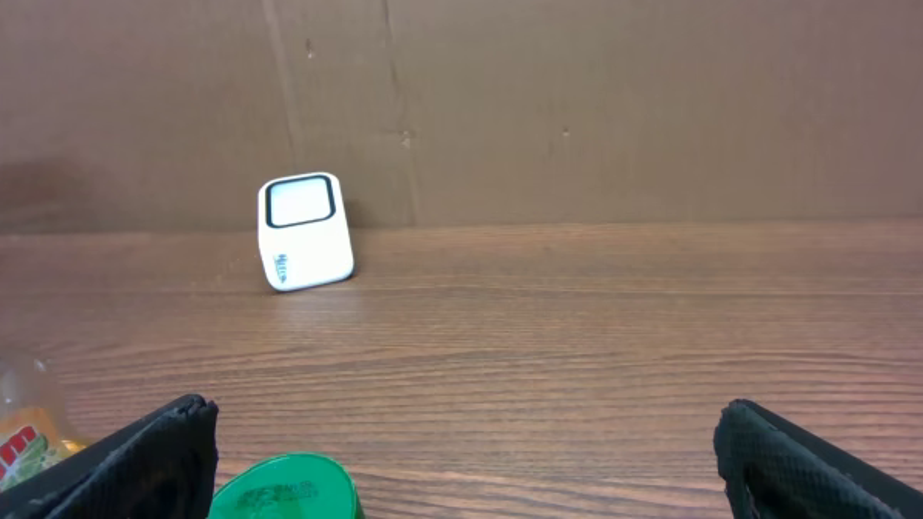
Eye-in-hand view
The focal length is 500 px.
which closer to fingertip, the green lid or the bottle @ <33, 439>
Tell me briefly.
The nearer one: the green lid.
